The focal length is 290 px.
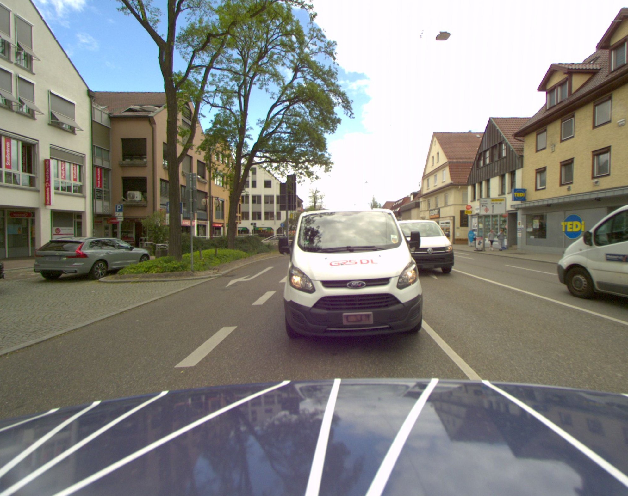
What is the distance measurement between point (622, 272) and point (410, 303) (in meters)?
4.51

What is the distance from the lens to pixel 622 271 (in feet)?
15.5

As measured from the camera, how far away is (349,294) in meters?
3.43

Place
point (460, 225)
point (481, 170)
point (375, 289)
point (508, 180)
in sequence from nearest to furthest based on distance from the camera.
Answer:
point (375, 289), point (508, 180), point (481, 170), point (460, 225)

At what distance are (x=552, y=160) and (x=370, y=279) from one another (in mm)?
20926

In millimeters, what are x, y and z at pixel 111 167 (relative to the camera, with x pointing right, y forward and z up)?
(-16797, 25596, 6809)

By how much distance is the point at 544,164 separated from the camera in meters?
17.8

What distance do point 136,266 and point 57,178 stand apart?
52.2 ft

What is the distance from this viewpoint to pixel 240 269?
1396 cm

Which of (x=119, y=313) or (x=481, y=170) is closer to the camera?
(x=119, y=313)

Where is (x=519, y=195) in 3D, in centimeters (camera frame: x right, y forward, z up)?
(1490, 1931, 379)

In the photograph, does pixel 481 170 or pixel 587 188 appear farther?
pixel 481 170

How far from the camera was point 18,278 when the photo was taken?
1285cm

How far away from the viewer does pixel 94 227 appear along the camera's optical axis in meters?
22.4

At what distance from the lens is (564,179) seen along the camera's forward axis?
16.2 m

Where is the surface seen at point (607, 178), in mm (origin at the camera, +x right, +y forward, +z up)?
(14989, 13193, 3520)

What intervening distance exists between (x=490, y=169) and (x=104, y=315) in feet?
92.2

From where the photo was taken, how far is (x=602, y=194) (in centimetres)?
1271

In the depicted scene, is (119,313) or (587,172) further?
(587,172)

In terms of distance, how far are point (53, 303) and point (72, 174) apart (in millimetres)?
16712

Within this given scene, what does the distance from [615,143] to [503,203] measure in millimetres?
7035

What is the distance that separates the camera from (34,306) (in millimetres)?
8203

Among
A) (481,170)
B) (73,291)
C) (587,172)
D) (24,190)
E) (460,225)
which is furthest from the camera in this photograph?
(460,225)
